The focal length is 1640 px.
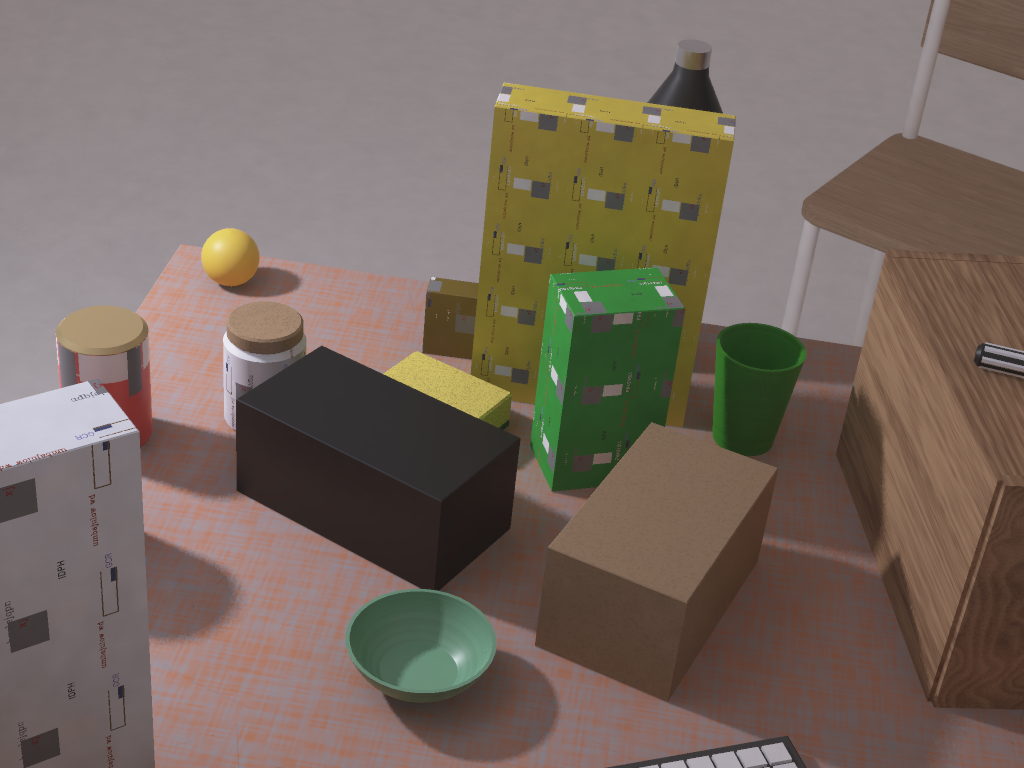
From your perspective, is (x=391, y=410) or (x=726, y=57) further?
(x=726, y=57)

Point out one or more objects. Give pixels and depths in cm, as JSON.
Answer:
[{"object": "cup", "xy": [751, 389], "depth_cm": 141.5}, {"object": "box", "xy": [602, 370], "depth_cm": 133.7}]

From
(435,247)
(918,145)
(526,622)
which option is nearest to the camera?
(526,622)

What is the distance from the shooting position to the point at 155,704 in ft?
3.78

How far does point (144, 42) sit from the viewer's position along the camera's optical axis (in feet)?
13.73

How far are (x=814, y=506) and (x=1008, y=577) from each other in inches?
10.93

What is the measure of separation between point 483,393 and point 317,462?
0.21 metres

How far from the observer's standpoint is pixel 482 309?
145.5 centimetres

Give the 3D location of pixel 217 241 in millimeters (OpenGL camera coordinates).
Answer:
(-286, 139, -1595)

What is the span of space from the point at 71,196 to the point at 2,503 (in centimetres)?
272.0

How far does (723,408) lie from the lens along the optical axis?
1.45 meters

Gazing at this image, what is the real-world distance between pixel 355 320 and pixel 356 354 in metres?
0.06

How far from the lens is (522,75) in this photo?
13.864 ft

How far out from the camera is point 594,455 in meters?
1.39

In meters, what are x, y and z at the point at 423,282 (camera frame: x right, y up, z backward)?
(-0.090, 0.103, -1.667)

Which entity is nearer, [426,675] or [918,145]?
[426,675]

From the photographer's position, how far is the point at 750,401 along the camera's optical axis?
1424 mm

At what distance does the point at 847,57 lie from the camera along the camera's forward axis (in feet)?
14.85
